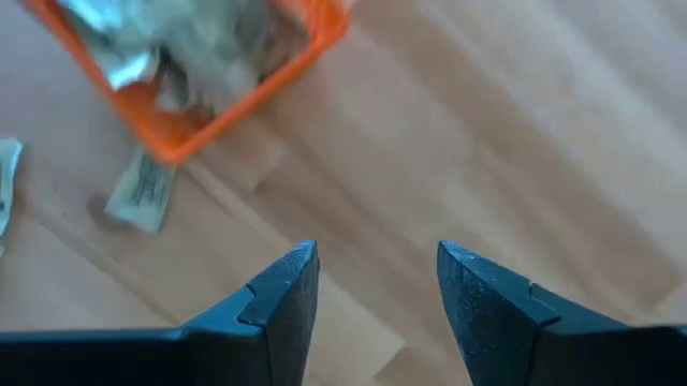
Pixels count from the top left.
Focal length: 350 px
what sideways move puts the gripper in line with the orange bin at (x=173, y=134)? A rough figure will do.
Answer:
left by 10 centimetres
Report the orange bin's offset above or below the gripper's aim line in the gripper frame. A rough figure will do.
Answer:
up by 2 centimetres
